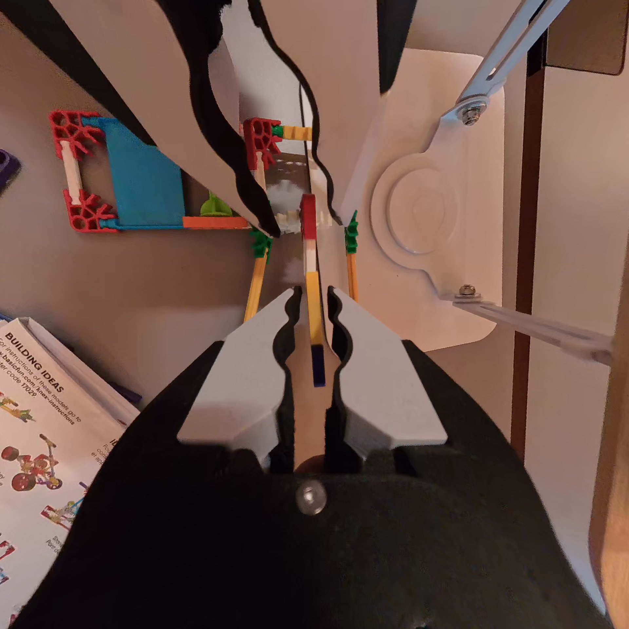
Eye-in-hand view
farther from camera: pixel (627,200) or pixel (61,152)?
pixel (627,200)
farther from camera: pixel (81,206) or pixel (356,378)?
pixel (81,206)
